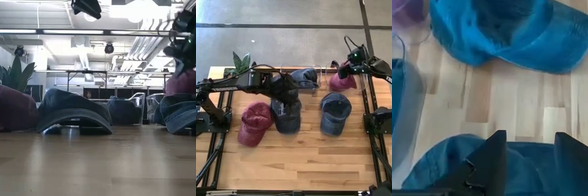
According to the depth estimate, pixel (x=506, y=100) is 0.39 meters from the camera.
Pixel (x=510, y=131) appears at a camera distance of 0.38 meters.
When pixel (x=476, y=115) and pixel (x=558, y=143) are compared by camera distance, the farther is pixel (x=476, y=115).
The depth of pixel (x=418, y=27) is 0.46 meters.
